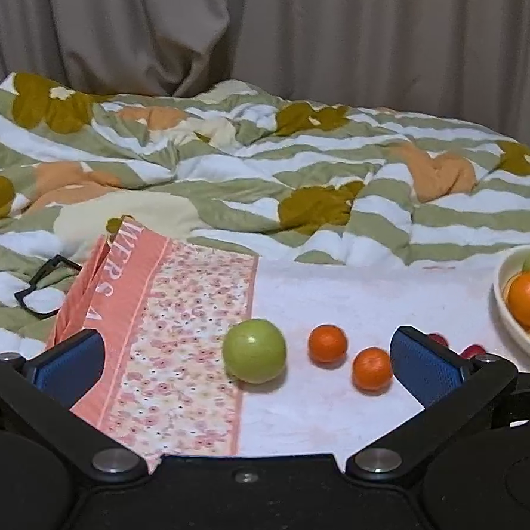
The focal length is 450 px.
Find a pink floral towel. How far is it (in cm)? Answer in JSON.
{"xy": [181, 321], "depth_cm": 43.0}
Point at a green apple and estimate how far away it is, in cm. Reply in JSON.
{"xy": [253, 350], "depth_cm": 35.3}
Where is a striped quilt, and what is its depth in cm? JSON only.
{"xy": [247, 185], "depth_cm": 95.0}
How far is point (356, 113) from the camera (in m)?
1.288
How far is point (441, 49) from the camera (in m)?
1.337
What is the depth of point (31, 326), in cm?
65.6
